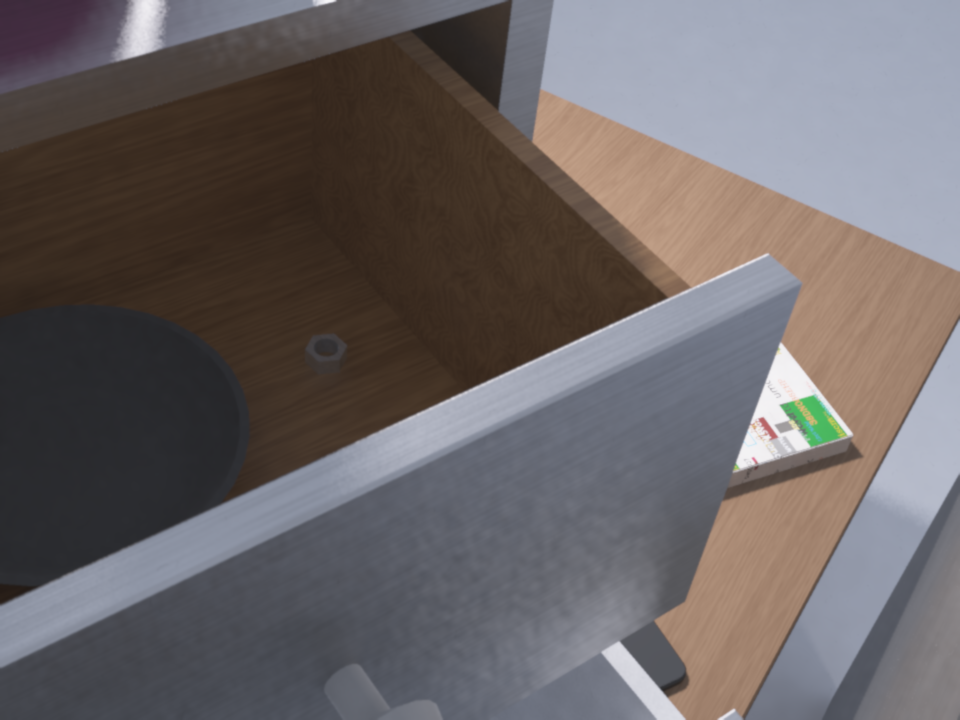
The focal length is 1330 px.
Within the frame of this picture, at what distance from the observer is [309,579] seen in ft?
0.887

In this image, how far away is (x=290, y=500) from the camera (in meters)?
0.257

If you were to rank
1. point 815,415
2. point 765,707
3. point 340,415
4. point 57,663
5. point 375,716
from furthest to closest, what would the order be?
point 765,707
point 815,415
point 340,415
point 375,716
point 57,663

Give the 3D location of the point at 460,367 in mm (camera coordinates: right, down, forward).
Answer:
(-7, 3, 462)

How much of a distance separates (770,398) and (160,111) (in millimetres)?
782

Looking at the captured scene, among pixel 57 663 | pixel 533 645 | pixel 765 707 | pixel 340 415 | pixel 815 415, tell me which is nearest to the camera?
pixel 57 663

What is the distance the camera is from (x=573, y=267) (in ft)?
1.243

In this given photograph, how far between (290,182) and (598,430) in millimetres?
237

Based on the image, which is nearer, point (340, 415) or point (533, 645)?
point (533, 645)

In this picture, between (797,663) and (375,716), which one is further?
(797,663)

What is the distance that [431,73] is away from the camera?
40.6cm

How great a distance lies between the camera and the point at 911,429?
219.1 centimetres

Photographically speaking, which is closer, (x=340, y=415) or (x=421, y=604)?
(x=421, y=604)

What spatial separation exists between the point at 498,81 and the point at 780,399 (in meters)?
0.776

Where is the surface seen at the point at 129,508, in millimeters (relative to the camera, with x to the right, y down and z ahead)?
(-109, 46, 414)

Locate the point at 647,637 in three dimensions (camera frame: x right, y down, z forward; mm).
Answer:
(123, 203, 972)

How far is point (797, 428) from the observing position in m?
1.112

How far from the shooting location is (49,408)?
0.438 m

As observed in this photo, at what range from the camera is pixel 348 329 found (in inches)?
18.99

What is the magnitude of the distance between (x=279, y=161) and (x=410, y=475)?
25.2 cm

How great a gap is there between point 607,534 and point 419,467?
0.093 m

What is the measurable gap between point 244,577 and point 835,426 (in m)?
0.928

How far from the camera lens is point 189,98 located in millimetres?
449
